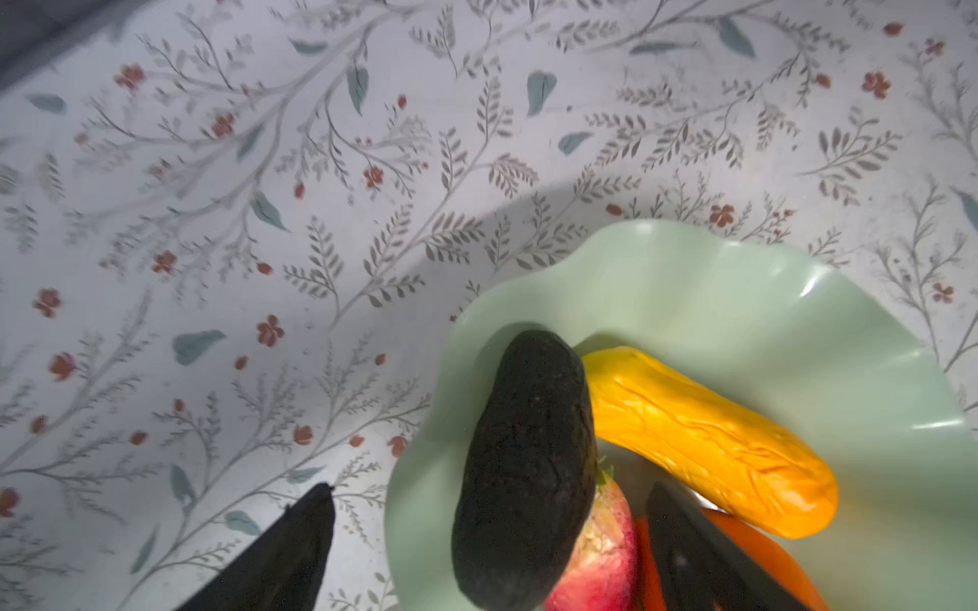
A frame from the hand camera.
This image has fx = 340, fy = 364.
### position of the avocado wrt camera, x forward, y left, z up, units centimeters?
11.4, -1.4, -4.9

